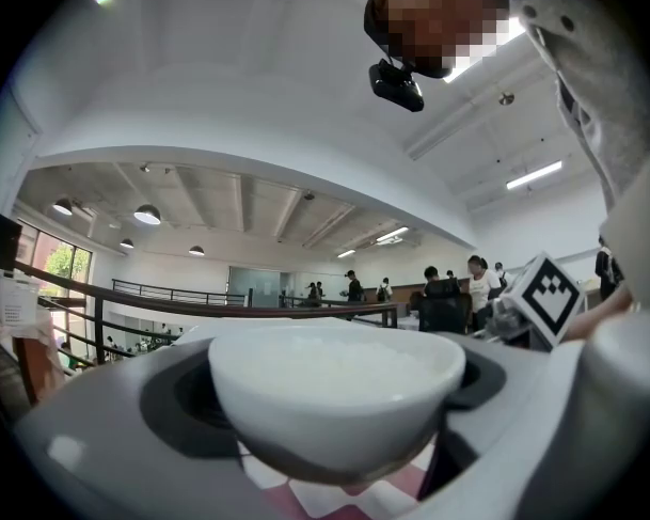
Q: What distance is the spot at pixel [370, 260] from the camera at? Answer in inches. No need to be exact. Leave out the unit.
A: 201
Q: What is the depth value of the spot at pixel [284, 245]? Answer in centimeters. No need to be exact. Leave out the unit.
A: 546
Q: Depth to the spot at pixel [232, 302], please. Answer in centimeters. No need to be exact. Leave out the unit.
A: 453
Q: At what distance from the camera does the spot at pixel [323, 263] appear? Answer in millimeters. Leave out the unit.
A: 5146
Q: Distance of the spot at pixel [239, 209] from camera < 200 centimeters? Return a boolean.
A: False
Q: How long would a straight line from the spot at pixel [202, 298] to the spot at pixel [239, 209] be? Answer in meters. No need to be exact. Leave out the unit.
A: 2.85
